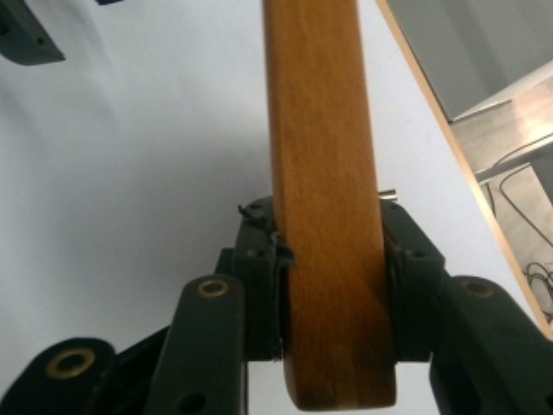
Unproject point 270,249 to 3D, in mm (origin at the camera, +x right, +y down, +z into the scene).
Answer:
(-1, 9, 81)

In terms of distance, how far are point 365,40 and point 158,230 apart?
0.293 meters

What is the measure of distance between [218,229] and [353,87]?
0.150m

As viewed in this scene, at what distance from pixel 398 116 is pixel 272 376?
268 millimetres

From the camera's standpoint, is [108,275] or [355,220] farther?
[108,275]

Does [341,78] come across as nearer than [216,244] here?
Yes

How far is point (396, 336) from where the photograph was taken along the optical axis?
79 millimetres

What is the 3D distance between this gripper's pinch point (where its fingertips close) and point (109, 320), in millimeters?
123

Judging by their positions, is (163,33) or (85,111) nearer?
(85,111)

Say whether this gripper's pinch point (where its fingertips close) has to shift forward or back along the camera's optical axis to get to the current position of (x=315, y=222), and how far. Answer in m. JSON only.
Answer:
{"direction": "back", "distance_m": 0.027}

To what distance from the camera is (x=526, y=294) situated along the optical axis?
0.392 m

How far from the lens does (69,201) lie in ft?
0.614

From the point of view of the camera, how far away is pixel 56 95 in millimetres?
199

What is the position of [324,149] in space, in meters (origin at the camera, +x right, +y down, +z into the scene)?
(0.011, -0.014, 0.088)

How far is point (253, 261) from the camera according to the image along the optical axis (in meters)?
0.077

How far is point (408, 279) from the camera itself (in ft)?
0.246

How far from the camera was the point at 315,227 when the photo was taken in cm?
8.4

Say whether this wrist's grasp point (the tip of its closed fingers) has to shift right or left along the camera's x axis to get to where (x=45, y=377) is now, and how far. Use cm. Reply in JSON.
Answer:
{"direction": "left", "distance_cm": 4.6}

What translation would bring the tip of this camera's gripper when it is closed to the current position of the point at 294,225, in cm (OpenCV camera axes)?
(-0.9, -0.2, -2.8)

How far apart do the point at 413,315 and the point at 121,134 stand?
0.615ft

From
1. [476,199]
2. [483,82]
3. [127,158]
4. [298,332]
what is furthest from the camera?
[483,82]

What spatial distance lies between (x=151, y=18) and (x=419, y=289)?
0.247m

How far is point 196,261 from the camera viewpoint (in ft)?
0.692

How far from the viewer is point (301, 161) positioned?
0.088 m

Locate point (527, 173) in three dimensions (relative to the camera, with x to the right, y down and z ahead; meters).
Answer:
(1.520, -0.204, 2.201)

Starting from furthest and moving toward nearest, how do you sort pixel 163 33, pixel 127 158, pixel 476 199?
pixel 476 199, pixel 163 33, pixel 127 158

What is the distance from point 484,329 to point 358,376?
0.100 ft
